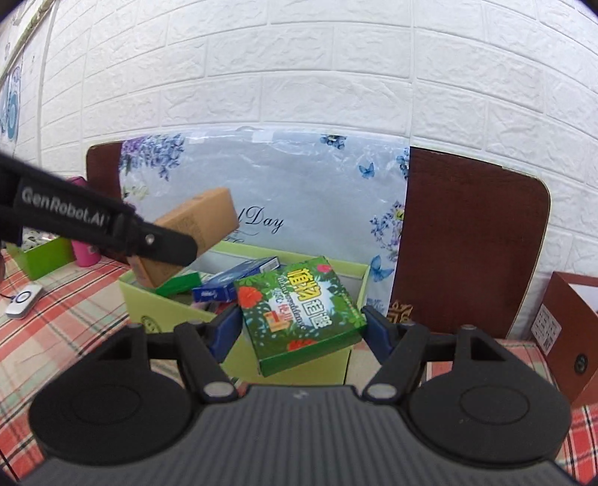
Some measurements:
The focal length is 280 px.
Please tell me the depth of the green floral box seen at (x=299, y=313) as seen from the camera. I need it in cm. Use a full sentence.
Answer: Looking through the camera, the green floral box seen at (x=299, y=313) is about 12.9 cm away.
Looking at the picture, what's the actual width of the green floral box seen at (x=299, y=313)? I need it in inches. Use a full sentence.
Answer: Measured across, the green floral box seen at (x=299, y=313) comes to 2.1 in.
